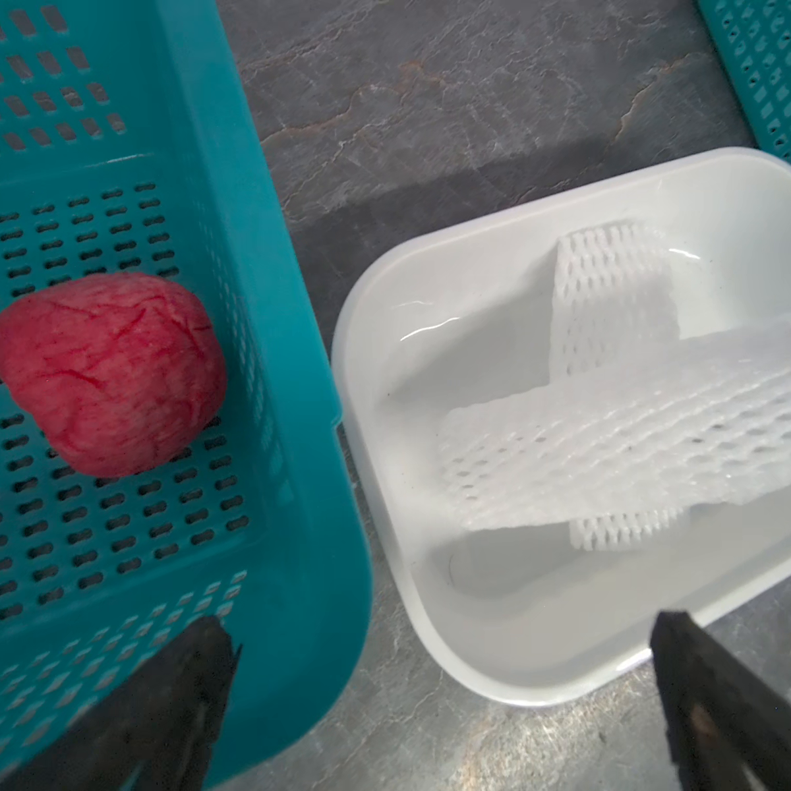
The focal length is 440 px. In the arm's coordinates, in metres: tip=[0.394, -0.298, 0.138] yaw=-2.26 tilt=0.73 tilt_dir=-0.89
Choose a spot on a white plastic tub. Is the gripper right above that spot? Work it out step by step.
White plastic tub: at (494, 581)
Where the gripper would land: (402, 595)
Error right in the picture ≈ 0.051 m
Error up in the picture ≈ -0.006 m (measured parallel to the ground, though from here the point appears above the landing spot)
Picture right, in the arm's axes = (cos(yaw), sin(yaw)) = (cos(-2.26), sin(-2.26)) = (-0.636, -0.772)
Picture up, in the arm's axes = (-sin(yaw), cos(yaw)) = (0.772, -0.636)
Move = error right × picture right + error up × picture up = 0.051 × (-0.636, -0.772) + (-0.006) × (0.772, -0.636) = (-0.037, -0.036) m
Goal = tip + move = (0.394, -0.298) + (-0.037, -0.036) = (0.357, -0.334) m
Length of the move = √((-0.037)² + (-0.036)²) = 0.052 m
Lined up (within 0.02 m)? 0.052 ≥ 0.02, so no
